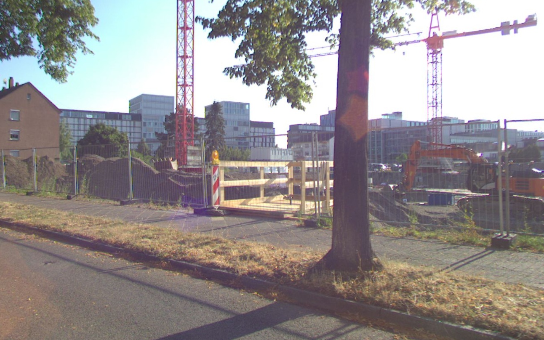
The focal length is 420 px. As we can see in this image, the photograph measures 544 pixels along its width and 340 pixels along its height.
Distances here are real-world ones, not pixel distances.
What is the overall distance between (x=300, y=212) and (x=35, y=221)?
6724 mm

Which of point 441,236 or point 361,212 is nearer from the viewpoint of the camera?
point 361,212

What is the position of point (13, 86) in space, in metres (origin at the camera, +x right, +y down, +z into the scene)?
(-39.43, -12.34, 59.89)

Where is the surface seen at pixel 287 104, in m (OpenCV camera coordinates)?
(0.31, -1.32, 8.70)

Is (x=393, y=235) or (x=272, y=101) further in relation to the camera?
(x=393, y=235)

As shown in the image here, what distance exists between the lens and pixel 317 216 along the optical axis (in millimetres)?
9334

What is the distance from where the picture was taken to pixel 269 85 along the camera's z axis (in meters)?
8.17

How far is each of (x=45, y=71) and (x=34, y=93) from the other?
4968cm

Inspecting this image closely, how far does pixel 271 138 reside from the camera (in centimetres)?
980

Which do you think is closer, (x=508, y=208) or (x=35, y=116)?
(x=508, y=208)

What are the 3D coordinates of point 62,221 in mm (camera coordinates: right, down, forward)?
(-5186, 1246, 9999)

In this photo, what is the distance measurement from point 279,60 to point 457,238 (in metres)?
22.0

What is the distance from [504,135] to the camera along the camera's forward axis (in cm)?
727

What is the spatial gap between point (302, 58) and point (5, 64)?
14.1m

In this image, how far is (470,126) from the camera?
7433mm

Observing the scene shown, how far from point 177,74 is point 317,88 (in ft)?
201

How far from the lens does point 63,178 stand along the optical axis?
38930 mm

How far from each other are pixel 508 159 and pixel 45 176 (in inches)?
1571

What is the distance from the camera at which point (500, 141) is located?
23.9 feet

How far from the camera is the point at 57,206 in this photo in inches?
545

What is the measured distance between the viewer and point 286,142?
9.46 metres

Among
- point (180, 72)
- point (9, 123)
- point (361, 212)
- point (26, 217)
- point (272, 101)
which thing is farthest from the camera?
point (180, 72)

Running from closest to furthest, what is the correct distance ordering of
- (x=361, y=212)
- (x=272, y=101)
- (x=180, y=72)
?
(x=361, y=212) < (x=272, y=101) < (x=180, y=72)
